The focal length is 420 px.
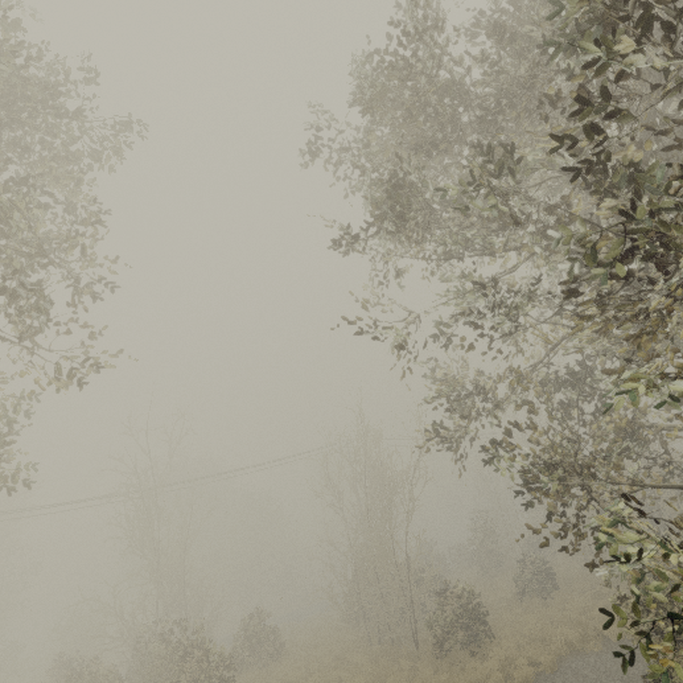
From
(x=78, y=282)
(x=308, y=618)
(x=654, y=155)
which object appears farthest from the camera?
(x=308, y=618)

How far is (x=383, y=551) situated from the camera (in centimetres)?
1946

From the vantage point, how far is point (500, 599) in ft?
78.5

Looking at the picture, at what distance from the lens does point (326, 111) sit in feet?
26.5

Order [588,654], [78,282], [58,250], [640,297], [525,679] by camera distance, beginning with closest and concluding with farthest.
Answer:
1. [640,297]
2. [58,250]
3. [78,282]
4. [525,679]
5. [588,654]

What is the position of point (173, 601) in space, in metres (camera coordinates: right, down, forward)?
(-10.17, 15.82, 27.74)

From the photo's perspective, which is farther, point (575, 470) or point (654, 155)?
point (575, 470)

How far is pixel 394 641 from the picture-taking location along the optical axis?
820 inches

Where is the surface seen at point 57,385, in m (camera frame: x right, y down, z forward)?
(-4.80, 0.69, 7.55)

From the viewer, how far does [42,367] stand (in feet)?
24.7

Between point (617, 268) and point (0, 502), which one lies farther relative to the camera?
point (0, 502)

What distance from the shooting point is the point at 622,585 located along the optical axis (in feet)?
62.0

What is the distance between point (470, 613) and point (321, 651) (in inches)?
382

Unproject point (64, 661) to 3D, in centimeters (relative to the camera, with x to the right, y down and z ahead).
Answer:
(-1501, 1728, 2521)

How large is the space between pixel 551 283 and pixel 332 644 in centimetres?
2204

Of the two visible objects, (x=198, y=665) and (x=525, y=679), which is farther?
(x=198, y=665)

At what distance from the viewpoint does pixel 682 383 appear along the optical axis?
10.3ft

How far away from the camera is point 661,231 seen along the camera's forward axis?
11.4ft

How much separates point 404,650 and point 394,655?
819 mm
